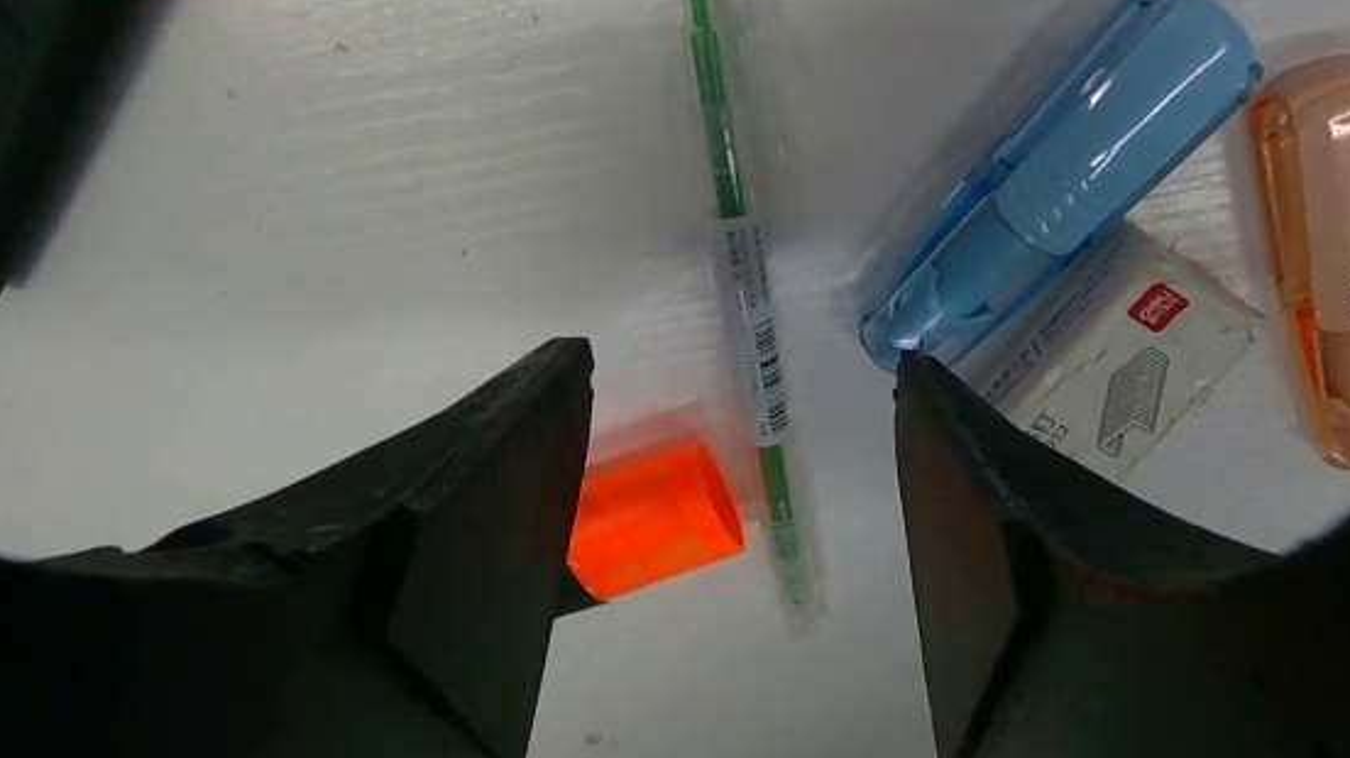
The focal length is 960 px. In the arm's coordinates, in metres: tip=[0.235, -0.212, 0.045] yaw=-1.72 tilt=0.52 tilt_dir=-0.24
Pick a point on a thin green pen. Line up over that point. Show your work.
Thin green pen: pixel (739, 226)
Spot straight below the gripper: (734, 285)
Gap right in the image ≈ 0.000 m
Gap up in the image ≈ 0.012 m
Image right, in the arm's axes = (cos(yaw), sin(yaw)) = (cos(-1.72), sin(-1.72)) = (-0.149, -0.989)
Image up, in the arm's axes = (-sin(yaw), cos(yaw)) = (0.989, -0.149)
Move = gap right × image right + gap up × image up = 0.000 × (-0.149, -0.989) + 0.012 × (0.989, -0.149) = (0.012, -0.002) m
New position = tip + move = (0.235, -0.212) + (0.012, -0.002) = (0.247, -0.214) m
Length of the move = √(0.012² + (-0.002)²) = 0.012 m
Lined up to begin with (within 0.02 m)? 0.012 < 0.02, so yes
